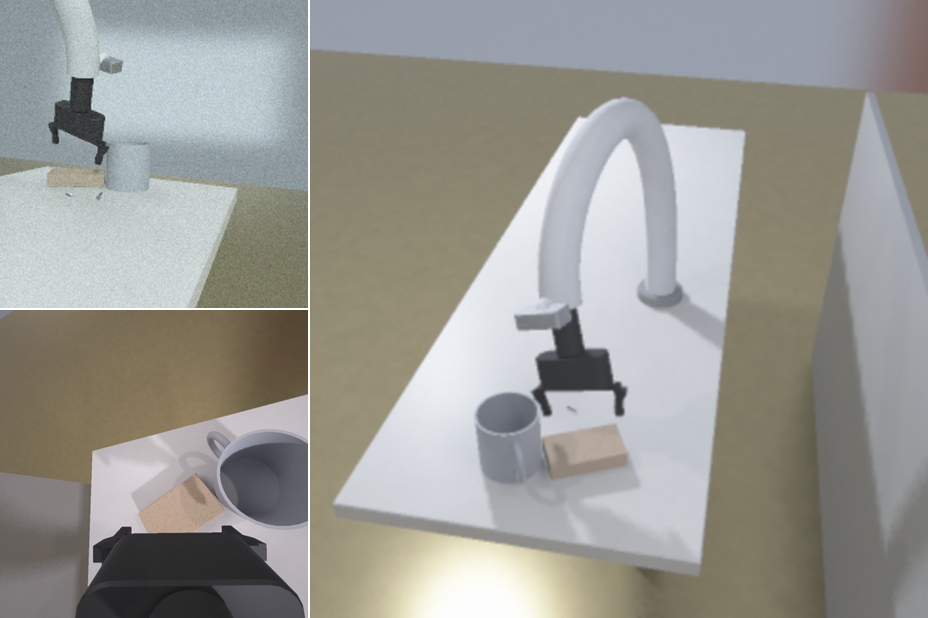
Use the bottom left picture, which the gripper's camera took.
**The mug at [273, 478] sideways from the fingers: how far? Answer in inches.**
Estimate: 5.7in to the right.

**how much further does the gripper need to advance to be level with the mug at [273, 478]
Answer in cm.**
4.1cm ahead.

